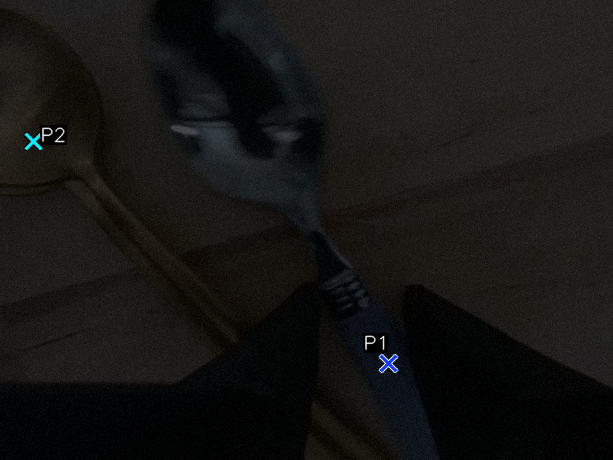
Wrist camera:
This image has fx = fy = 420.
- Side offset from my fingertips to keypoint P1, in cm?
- Right 0.5 centimeters.
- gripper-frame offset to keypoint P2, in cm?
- Left 7.6 centimeters / up 4.4 centimeters / back 0.3 centimeters.
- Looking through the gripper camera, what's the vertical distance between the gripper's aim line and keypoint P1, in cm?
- Down 1.2 centimeters.
